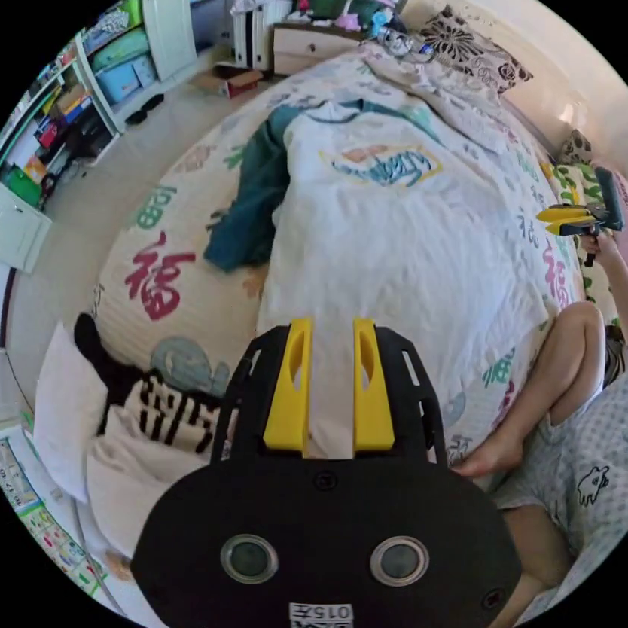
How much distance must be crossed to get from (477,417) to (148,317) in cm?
58.5

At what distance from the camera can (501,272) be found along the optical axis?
1.085ft

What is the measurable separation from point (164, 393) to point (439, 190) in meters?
0.58

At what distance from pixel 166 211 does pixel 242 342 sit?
0.884 feet

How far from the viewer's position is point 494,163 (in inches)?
16.30

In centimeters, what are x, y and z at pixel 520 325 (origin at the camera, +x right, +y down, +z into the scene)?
(45.0, 2.6, 32.2)

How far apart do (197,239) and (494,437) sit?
2.159 feet

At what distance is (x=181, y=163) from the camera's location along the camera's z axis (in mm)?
317

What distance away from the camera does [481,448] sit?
28.4 centimetres

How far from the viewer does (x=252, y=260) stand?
28.5 cm

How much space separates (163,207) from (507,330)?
0.70 meters

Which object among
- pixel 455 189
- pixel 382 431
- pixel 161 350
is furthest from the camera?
pixel 455 189

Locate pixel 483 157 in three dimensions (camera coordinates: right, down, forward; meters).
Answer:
(0.512, -0.492, 0.409)

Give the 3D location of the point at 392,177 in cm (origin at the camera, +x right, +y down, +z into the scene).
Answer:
(14.3, -25.9, 33.2)

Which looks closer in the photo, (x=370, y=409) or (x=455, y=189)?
(x=370, y=409)

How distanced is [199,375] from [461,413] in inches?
16.84

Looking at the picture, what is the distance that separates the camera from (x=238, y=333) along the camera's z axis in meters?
0.27

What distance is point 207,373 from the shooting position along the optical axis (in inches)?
10.49

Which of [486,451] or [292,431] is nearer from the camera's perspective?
[292,431]

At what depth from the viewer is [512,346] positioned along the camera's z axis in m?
0.31

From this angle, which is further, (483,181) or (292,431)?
(483,181)

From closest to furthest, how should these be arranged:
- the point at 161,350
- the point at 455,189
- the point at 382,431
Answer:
1. the point at 382,431
2. the point at 161,350
3. the point at 455,189

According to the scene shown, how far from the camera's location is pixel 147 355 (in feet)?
0.85
